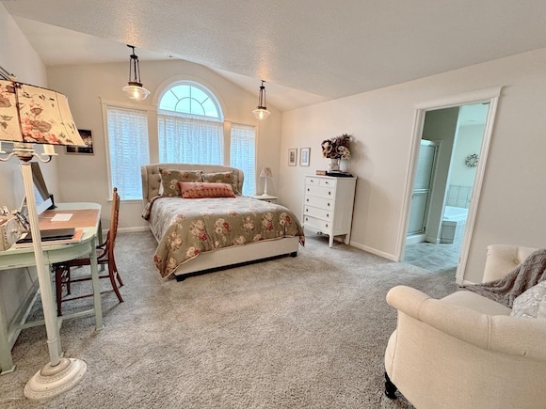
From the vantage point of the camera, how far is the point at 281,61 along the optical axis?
2809 mm

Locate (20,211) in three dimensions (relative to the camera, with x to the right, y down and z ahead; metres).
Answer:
(-1.87, 0.05, 1.82)

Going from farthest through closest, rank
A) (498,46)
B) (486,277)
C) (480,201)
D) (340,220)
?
(340,220)
(480,201)
(498,46)
(486,277)

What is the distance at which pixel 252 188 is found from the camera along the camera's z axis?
5.44 metres

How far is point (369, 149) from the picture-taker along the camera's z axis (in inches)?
144

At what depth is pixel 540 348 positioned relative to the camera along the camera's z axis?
30.1 inches

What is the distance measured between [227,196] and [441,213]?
12.2ft

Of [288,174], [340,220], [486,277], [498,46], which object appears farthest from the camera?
[288,174]

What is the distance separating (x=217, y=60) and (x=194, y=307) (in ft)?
8.98

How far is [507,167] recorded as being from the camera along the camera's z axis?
92.4 inches

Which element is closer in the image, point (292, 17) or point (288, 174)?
point (292, 17)

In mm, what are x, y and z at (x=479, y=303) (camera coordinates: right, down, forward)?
(1256, 601, 1444)

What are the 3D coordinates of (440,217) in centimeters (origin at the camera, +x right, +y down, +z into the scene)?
(295, 23, 421)

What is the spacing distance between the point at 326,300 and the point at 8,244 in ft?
7.62

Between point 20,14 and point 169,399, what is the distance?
319 centimetres

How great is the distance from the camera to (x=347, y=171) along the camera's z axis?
4.03 meters

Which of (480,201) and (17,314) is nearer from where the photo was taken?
(17,314)

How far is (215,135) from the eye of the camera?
15.8 feet

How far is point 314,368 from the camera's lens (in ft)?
5.07

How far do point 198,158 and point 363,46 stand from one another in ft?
11.2

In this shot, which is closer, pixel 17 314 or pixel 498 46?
pixel 17 314

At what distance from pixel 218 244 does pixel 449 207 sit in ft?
15.9

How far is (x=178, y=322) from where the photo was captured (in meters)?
1.95
